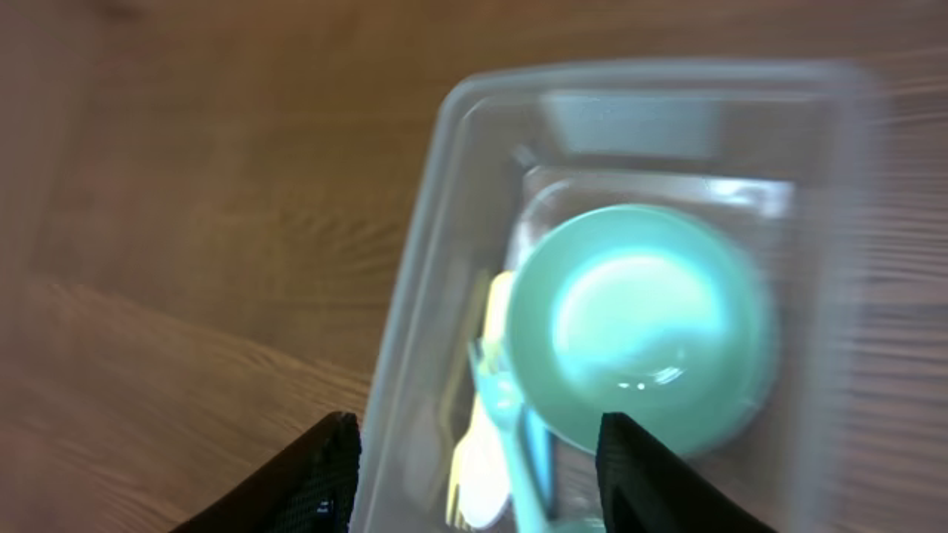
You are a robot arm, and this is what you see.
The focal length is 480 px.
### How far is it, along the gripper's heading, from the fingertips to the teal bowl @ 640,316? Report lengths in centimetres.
Around 16.0 centimetres.

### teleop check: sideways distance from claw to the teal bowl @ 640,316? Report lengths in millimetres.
94 millimetres right.

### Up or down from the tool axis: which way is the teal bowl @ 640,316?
Down.

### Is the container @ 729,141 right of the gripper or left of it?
Right.

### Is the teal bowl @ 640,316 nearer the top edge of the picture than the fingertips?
Yes.

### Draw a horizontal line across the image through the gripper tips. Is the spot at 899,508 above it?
No.

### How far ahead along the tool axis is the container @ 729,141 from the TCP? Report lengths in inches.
Around 6.8 inches.

